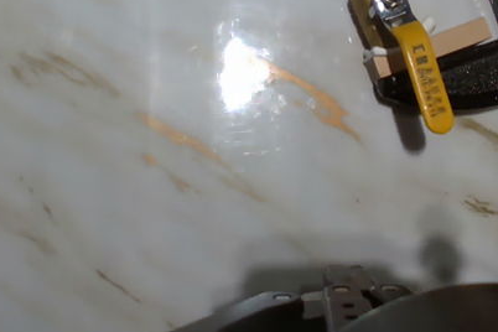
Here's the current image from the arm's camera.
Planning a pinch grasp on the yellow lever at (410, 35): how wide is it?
0.017 meters
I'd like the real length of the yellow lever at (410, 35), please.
0.067 meters
